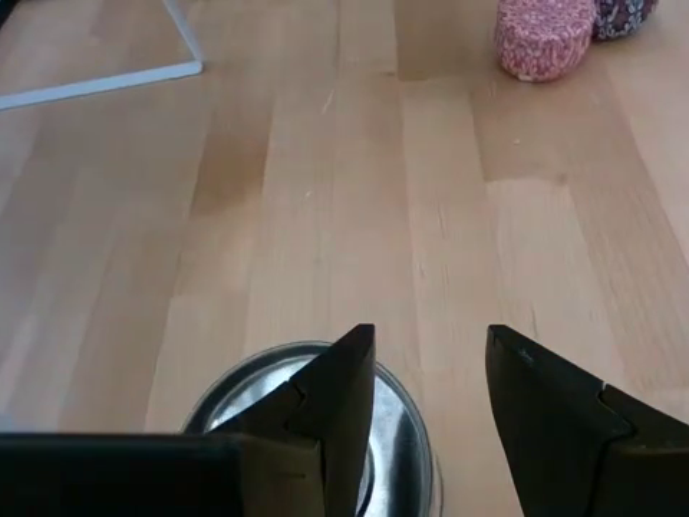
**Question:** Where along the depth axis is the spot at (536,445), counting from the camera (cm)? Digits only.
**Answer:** 7.5

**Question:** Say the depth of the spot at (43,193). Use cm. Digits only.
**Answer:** 35.1

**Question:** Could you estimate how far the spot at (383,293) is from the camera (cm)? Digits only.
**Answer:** 25.4

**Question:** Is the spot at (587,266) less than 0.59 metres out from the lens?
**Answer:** Yes.

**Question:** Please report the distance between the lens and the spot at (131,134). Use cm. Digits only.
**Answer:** 36.8

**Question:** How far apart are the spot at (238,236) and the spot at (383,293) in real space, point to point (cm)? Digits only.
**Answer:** 10.1

